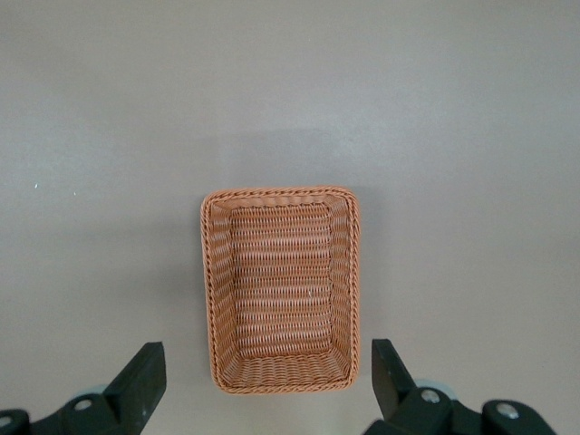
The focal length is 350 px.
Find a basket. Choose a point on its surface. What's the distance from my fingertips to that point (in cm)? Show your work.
Where the fingertips would meet: at (269, 346), depth ~ 16.4 cm
Basket: at (281, 246), depth ~ 60.1 cm
Forward = object depth - fingertip depth = 60.1 - 16.4 = 43.7 cm
Right of the fingertips ~ -0.8 cm
Down from the fingertips ~ -1.2 cm
Distance = sqrt(forward**2 + right**2 + down**2) = sqrt(43.7**2 + (-0.8)**2 + (-1.2)**2) = 43.7 cm
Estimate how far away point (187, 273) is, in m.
0.609
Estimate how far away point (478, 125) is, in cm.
58.0
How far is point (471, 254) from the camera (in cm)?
61.1
